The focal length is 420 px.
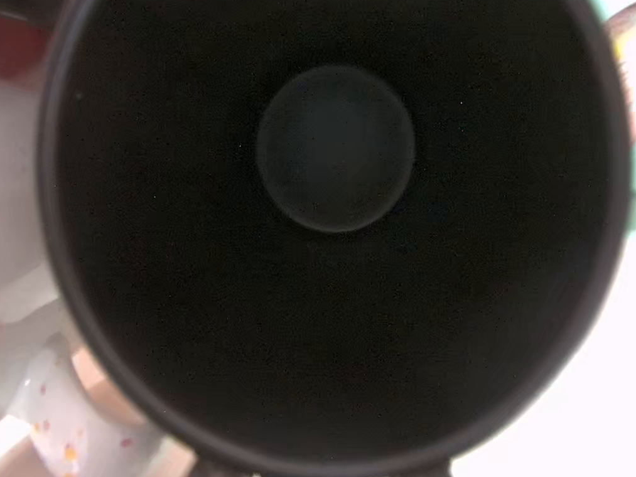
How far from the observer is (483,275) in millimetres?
93

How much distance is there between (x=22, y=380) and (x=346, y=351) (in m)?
0.071

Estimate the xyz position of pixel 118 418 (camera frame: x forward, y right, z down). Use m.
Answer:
(0.095, -0.043, 0.035)

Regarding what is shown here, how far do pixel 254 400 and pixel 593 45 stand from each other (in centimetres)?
7.7

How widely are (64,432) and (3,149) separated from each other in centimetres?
5.8

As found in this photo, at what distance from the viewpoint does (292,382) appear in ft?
0.297

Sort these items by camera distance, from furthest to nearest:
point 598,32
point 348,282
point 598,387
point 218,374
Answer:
point 598,387 > point 348,282 > point 218,374 > point 598,32

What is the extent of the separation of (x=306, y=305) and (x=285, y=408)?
3.8cm

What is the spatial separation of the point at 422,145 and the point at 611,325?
105mm

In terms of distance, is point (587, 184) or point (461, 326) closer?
point (587, 184)

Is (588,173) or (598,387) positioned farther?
(598,387)

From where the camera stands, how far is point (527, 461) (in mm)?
188

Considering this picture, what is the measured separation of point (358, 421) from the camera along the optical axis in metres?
0.081

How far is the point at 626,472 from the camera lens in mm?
187

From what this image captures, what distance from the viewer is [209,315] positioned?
0.314ft

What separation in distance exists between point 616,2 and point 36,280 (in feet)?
0.632

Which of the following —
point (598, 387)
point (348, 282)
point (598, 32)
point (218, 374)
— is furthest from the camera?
point (598, 387)

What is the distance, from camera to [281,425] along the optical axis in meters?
0.078

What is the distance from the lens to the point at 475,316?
0.089 metres

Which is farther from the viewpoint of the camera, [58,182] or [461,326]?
[461,326]

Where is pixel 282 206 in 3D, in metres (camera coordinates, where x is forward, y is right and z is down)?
(0.161, -0.014, -0.012)

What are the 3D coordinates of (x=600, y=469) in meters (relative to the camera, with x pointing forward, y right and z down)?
(0.187, 0.116, 0.087)

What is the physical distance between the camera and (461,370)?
0.083 meters
